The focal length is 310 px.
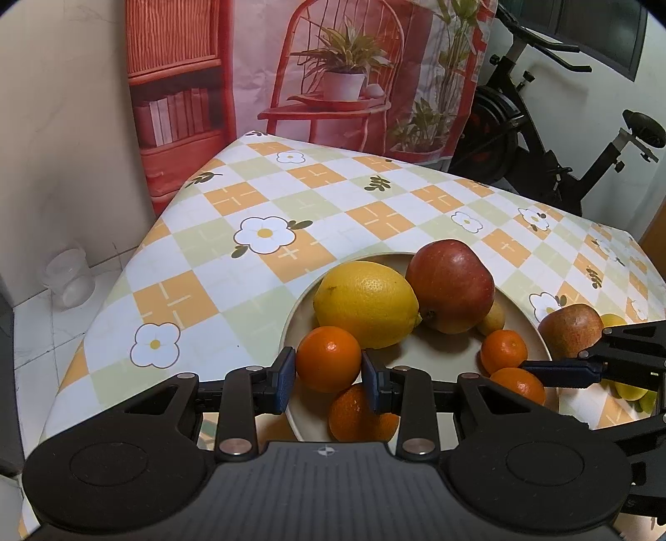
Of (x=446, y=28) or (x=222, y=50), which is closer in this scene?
(x=222, y=50)

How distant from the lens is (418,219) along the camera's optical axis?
327 mm

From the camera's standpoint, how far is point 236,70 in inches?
20.27

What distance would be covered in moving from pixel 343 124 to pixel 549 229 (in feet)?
2.06

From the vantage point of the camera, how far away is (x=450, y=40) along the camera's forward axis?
76.5 centimetres

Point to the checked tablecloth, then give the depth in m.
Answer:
[258,233], 0.276 m

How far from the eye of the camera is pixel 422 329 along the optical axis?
0.708 feet

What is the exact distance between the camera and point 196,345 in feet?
0.63

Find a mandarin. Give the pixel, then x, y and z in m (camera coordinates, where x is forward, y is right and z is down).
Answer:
(329, 359), at (0.135, 0.001, 0.035)

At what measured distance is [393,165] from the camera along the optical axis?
0.42 metres

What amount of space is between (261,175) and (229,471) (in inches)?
13.76

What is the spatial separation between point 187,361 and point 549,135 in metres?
1.67

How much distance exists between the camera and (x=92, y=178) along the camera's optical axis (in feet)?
2.23

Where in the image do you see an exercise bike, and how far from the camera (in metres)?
(532, 132), 0.980 metres

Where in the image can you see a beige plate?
(441, 358)

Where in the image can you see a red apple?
[452, 287]

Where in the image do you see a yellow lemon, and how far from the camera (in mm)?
[366,310], 168 mm

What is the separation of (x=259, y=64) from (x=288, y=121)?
0.18 m

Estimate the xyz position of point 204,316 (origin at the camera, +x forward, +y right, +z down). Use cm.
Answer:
(20.8, -8.7, 2.5)

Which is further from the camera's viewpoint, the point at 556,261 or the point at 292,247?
the point at 556,261

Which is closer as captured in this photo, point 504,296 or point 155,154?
point 504,296

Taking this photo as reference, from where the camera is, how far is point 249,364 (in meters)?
0.19

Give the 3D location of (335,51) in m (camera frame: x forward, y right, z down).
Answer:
(0.611, 0.020, -0.564)
